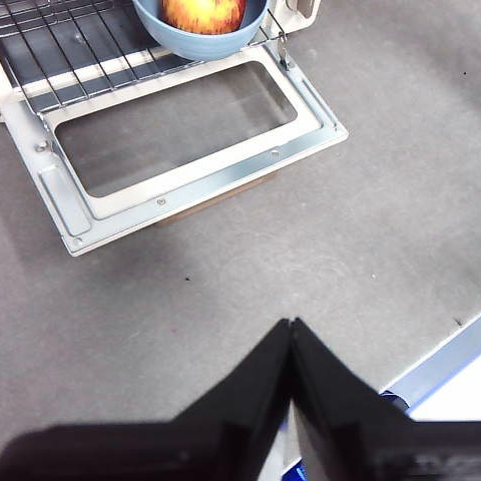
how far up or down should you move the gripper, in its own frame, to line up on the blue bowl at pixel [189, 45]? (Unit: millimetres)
91 up
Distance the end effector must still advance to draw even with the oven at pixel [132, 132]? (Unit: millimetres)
382
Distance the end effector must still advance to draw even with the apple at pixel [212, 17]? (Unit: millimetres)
358
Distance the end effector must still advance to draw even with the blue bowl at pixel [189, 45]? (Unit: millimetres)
319
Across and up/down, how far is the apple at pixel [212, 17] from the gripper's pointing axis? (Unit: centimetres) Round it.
7 to the left and 12 up
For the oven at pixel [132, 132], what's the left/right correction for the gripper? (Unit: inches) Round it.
7 to the left
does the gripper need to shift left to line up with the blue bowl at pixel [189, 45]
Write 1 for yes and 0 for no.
1
